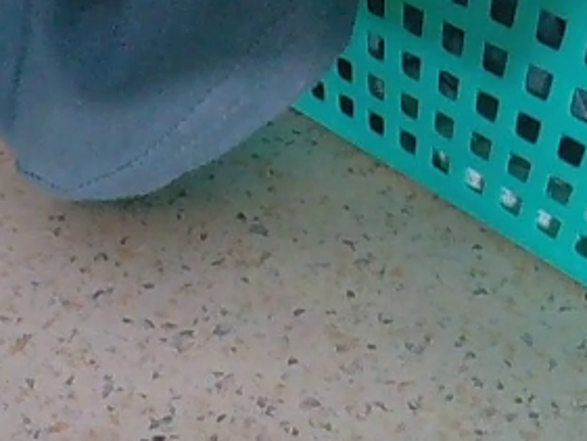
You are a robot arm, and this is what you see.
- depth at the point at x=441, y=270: 21.9 cm
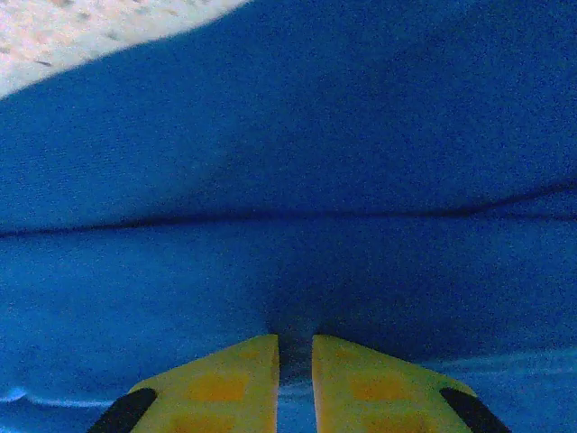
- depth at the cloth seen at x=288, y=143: 7.9 cm
